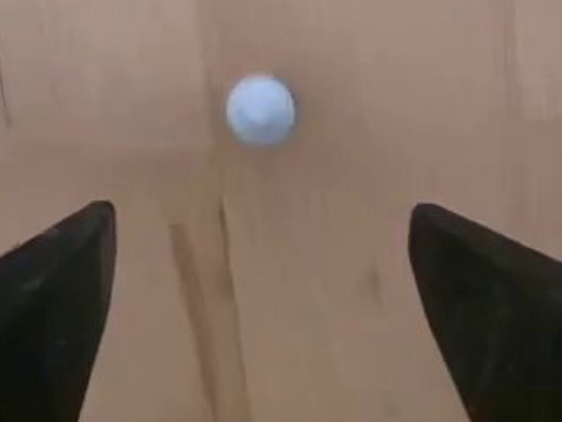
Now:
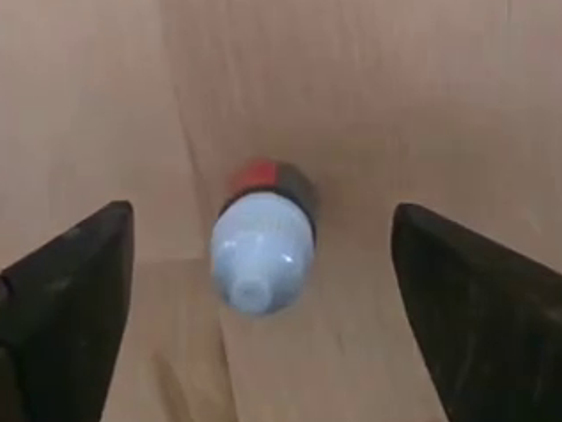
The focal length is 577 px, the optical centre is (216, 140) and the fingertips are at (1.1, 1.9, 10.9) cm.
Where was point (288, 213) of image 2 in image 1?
[278, 87]
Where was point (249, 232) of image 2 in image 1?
[255, 92]
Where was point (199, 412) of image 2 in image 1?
[203, 271]
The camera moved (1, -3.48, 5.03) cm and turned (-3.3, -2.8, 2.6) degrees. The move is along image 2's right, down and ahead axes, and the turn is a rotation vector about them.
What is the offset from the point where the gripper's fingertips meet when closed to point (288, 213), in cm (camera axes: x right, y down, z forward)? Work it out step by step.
Match in image 1: (278, 87)
Lens distortion: small
Without the rotation = (278, 87) rotated by (3.3, 2.8, -2.6) degrees = (304, 49)
Shift in y = 49 - 213 = -164 px
Pixels from centre = 49 - 140 = -91 px
Depth = (focal length * move down - pixels from centre * move ahead) / shift = (577 * (-3.48) - (-91) * 5.03) / (-164) = (-2007.96 - (-457.73)) / (-164) = -1550.23 / (-164) = 9.5 cm
Right of the camera = (x - centre x) * depth / focal length = (288 - 216) * 9.5 / 577 = 1.2 cm
Down from the camera = (y - centre y) * depth / focal length = (213 - 140) * 9.5 / 577 = 1.2 cm
Offset = (right, down, depth) - fingertips = (1.2, 1.2, 9.5) - (1.1, 1.9, 10.9) = (0.1, -0.7, -1.4) cm
Between the fingers? maybe
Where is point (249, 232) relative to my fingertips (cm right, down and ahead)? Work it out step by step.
Match in image 1: (255, 92)
Lens distortion: small
Without the rotation = (255, 92) rotated by (3.3, 2.8, -2.6) degrees = (281, 56)
Shift in y = 56 - 232 = -176 px
Pixels from centre = 56 - 140 = -84 px
Depth = (focal length * move down - pixels from centre * move ahead) / shift = (577 * (-3.48) - (-84) * 5.03) / (-176) = (-2007.96 - (-422.52)) / (-176) = -1585.44 / (-176) = 9.0 cm
Right of the camera = (x - centre x) * depth / focal length = (249 - 216) * 9.0 / 577 = 0.5 cm
Down from the camera = (y - centre y) * depth / focal length = (232 - 140) * 9.0 / 577 = 1.4 cm
Offset = (right, down, depth) - fingertips = (0.5, 1.4, 9.0) - (1.1, 1.9, 10.9) = (-0.6, -0.5, -1.9) cm
Between the fingers? maybe
